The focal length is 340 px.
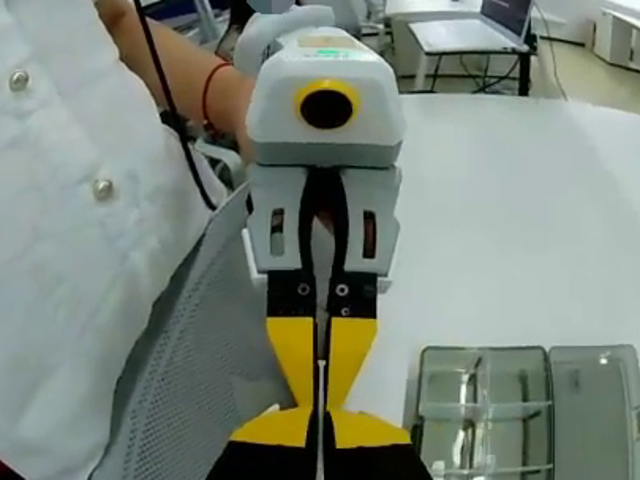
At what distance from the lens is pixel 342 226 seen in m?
0.171

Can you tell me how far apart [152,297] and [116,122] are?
0.121m

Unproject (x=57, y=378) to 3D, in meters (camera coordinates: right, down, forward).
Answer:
(-0.142, 0.072, 0.126)

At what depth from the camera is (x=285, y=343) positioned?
14.0 centimetres

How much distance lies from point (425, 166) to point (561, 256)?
258 mm

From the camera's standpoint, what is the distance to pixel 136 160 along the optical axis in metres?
0.189

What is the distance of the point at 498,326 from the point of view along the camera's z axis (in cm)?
30.6

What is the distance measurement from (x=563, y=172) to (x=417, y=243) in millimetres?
306

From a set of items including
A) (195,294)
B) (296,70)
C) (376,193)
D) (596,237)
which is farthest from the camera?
(596,237)

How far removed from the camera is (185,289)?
253 mm

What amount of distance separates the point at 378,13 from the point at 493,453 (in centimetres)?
369.8

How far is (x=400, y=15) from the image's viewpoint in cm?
174.5

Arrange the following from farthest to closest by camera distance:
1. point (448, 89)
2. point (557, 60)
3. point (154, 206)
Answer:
point (557, 60) > point (448, 89) > point (154, 206)

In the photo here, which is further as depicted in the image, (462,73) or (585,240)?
(462,73)

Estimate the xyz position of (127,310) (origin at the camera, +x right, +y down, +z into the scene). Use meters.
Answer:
(-0.119, 0.042, 0.178)

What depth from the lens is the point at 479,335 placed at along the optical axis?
1.002 ft

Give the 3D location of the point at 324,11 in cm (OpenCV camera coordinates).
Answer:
(0.2, -12.3, 14.9)

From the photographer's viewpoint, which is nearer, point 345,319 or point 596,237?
point 345,319

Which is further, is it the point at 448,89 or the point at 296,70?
the point at 448,89

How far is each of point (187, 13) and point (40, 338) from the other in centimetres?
282.4

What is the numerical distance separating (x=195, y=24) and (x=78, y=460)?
2.310 metres

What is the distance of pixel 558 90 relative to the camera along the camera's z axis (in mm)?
2198

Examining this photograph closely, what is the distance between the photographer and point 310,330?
14.2cm
